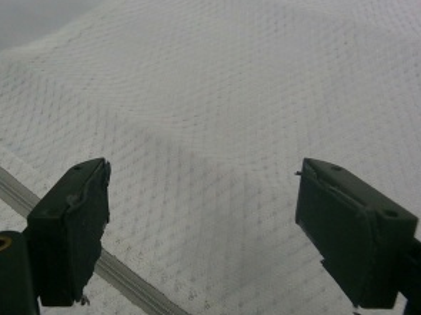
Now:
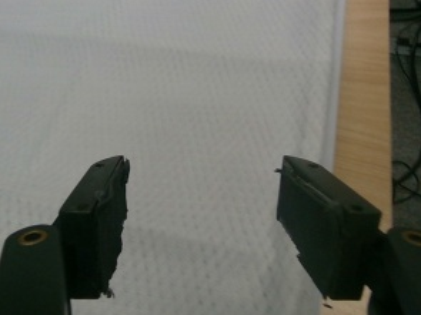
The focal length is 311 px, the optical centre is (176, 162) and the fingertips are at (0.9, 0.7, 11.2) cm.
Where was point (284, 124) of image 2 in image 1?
out of view
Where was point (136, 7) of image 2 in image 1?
out of view
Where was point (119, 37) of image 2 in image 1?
[388, 29]
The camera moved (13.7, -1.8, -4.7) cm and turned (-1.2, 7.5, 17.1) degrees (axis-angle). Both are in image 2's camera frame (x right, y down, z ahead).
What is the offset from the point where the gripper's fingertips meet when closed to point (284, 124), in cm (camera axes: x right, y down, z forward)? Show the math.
Same point in image 1: out of view, so can't triangulate
Depth by eye: about 21.3 cm
Right of the camera = (x - centre x) * depth / focal length = (284 - 176) * 21.3 / 311 = 7.4 cm
Down from the camera = (y - centre y) * depth / focal length = (124 - 162) * 21.3 / 311 = -2.6 cm
From the fingertips = (right, down, depth) - fingertips = (7.4, -2.6, 21.3) - (0.9, 0.7, 11.2) = (6.5, -3.3, 10.1) cm
Between the fingers? no
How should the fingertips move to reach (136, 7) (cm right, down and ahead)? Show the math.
Same point in image 1: out of view, so can't triangulate
Depth by eye: about 29.7 cm
Right of the camera = (x - centre x) * depth / focal length = (136 - 176) * 29.7 / 311 = -3.8 cm
Down from the camera = (y - centre y) * depth / focal length = (7 - 162) * 29.7 / 311 = -14.8 cm
From the fingertips = (right, down, depth) - fingertips = (-3.8, -14.8, 29.7) - (0.9, 0.7, 11.2) = (-4.7, -15.5, 18.5) cm
Between the fingers? no
